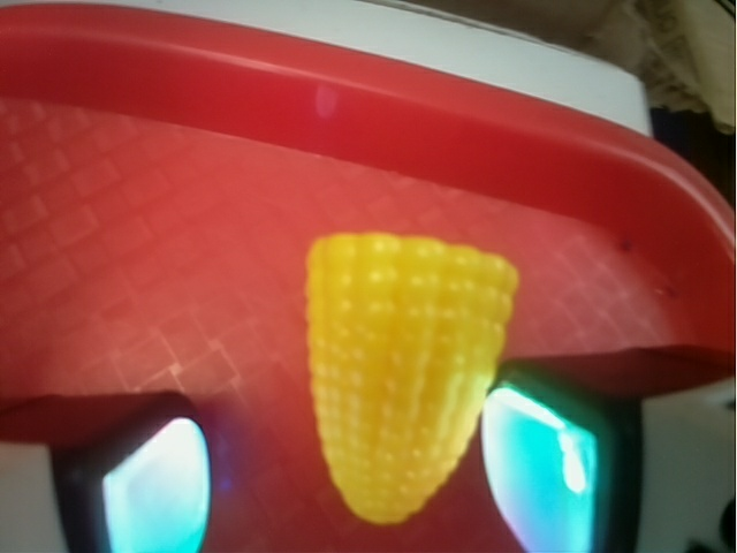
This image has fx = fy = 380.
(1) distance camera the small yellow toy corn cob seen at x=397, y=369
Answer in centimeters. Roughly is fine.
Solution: Around 6 centimeters
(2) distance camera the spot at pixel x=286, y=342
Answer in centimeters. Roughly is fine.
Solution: Around 7 centimeters
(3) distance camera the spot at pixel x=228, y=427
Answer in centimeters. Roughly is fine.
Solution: Around 7 centimeters
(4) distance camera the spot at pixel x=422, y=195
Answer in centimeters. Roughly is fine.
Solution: Around 8 centimeters
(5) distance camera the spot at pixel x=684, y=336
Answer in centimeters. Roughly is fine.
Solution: Around 8 centimeters
